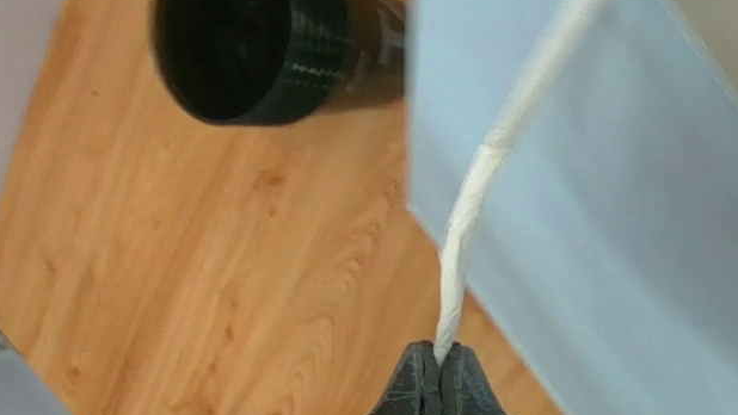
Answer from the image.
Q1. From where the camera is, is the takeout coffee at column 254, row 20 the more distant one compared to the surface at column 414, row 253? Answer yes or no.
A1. No.

